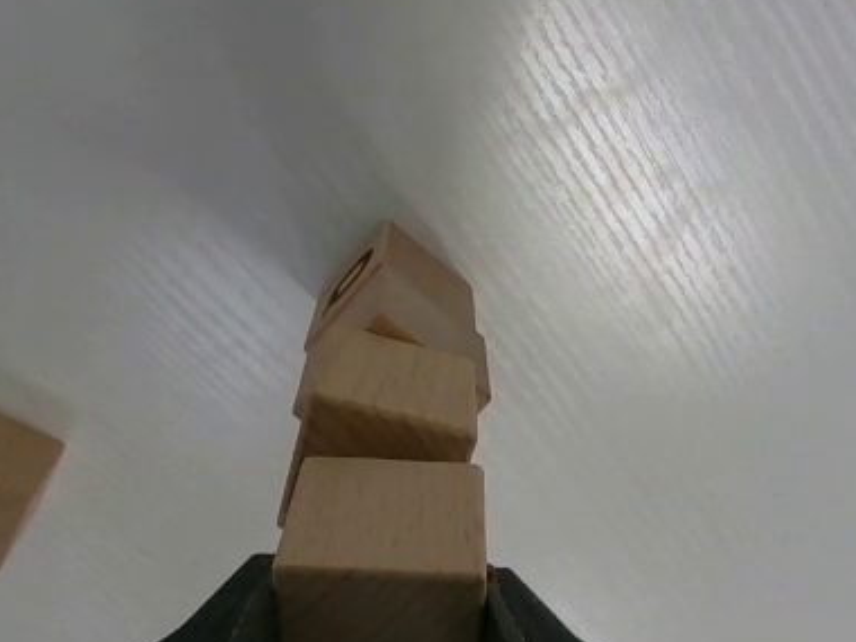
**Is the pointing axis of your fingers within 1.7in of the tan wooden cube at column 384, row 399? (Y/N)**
Y

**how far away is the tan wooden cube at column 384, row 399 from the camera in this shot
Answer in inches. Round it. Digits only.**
6

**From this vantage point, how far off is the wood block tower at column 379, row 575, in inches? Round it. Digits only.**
5

